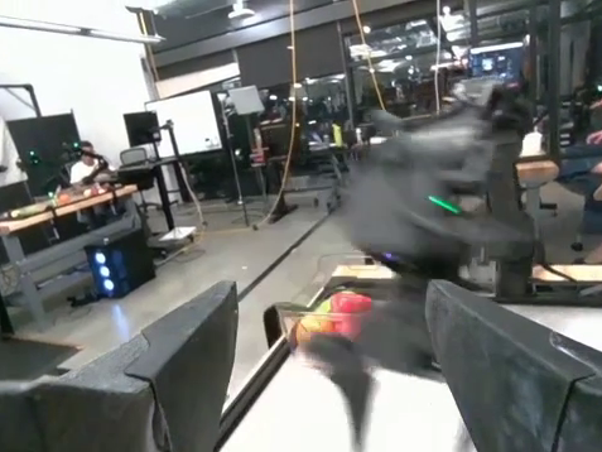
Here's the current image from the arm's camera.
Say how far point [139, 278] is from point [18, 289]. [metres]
0.91 m
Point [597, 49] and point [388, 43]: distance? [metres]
2.00 m
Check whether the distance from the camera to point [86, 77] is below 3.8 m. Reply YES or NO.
NO
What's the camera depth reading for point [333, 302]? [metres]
0.70 m
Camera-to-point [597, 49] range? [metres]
3.96 m
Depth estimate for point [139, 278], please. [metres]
3.54 m
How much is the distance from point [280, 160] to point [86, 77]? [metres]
2.57 m
